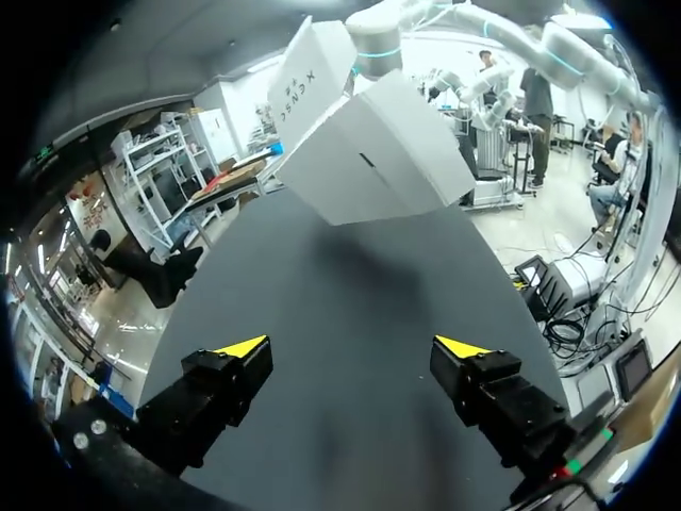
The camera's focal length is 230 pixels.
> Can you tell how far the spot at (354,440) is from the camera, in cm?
around 18.4 centimeters
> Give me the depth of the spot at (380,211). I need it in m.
around 0.278 meters
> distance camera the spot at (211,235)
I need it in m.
around 2.676 meters
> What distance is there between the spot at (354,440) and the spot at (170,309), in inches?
around 92.7 inches
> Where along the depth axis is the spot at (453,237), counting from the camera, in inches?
around 15.1 inches
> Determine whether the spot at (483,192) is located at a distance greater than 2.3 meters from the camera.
no
